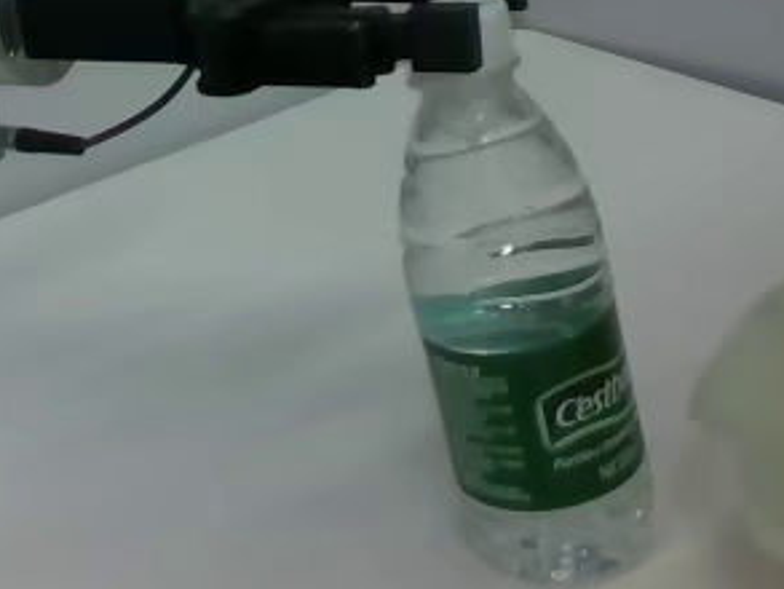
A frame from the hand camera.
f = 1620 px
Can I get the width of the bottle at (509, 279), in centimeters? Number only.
5.8
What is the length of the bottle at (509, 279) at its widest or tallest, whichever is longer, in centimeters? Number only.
16.2
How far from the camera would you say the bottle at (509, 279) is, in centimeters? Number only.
46.5
